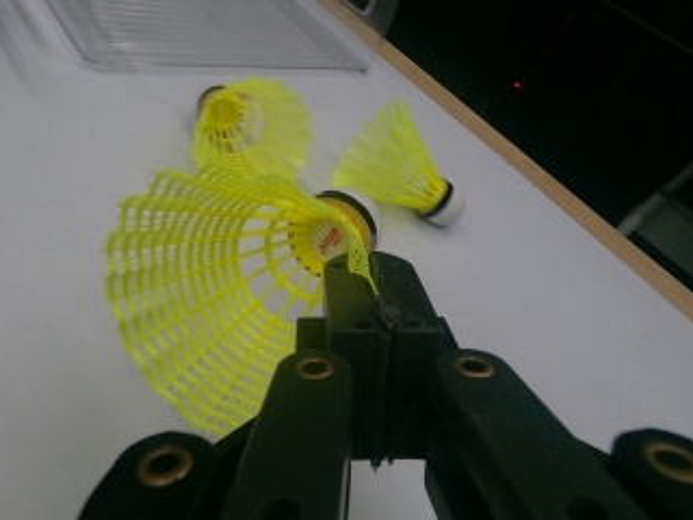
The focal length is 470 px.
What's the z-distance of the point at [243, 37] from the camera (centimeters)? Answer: 39.5
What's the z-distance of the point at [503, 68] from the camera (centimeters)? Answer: 169.0
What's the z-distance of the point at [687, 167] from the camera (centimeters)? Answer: 137.0
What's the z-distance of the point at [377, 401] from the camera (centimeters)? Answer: 7.9
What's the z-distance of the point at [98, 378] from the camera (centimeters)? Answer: 16.1
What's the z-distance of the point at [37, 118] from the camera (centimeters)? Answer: 23.5
